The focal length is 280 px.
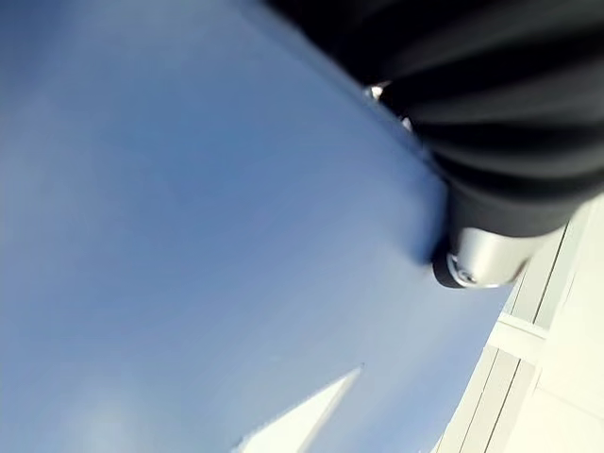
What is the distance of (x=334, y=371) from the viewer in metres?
0.093

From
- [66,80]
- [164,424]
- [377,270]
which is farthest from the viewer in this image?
[377,270]

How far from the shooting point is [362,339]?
9.7 centimetres

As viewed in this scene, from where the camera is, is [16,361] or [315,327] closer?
[16,361]

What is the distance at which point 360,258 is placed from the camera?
85mm

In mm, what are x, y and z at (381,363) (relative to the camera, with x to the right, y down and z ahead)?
(27, 49, 111)

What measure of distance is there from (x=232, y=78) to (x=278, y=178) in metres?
0.020

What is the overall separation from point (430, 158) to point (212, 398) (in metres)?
0.084

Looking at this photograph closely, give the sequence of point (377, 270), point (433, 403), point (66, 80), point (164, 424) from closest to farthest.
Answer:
point (66, 80) < point (164, 424) < point (377, 270) < point (433, 403)

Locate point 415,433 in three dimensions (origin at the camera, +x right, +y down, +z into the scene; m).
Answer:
(0.058, 0.109, 0.159)

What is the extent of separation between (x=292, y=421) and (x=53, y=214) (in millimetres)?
83

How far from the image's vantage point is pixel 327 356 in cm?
8.8

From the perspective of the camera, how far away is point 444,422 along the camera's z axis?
18.5 centimetres

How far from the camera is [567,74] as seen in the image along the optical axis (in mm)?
41

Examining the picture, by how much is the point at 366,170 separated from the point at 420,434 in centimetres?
16.5

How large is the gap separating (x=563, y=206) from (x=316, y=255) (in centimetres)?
5.9

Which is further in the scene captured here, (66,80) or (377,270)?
(377,270)

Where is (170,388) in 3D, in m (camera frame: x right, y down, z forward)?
(-0.032, 0.034, 0.065)

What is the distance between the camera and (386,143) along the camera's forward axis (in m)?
0.073

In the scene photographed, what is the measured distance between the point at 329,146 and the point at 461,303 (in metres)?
0.100

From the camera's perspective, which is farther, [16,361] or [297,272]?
[297,272]

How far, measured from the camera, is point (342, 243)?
0.078 metres

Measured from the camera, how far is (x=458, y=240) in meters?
0.093
